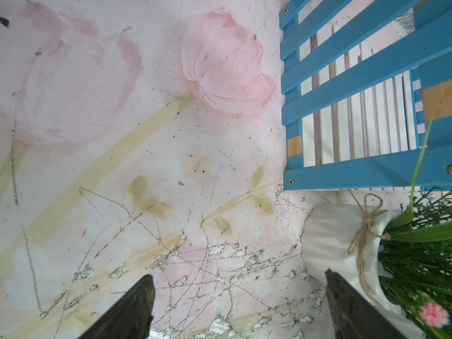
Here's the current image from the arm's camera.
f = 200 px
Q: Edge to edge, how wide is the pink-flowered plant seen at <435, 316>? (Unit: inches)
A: Looks like 0.4 inches.
